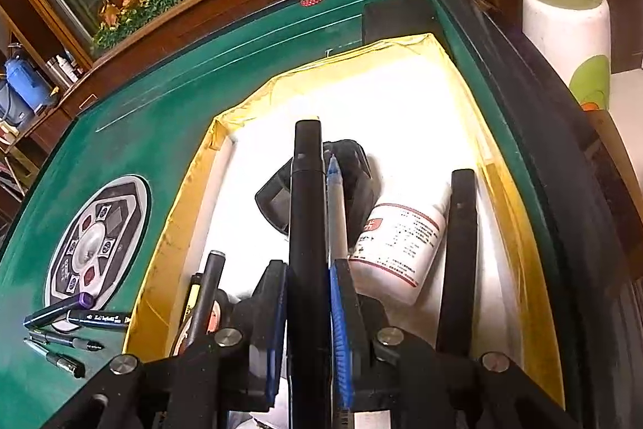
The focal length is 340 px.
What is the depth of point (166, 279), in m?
0.190
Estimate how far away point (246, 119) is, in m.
0.267
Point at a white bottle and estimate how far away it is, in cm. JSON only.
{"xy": [395, 248], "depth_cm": 13.3}
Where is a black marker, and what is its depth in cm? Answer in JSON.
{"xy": [88, 319], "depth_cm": 22.0}
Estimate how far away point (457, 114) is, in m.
0.182
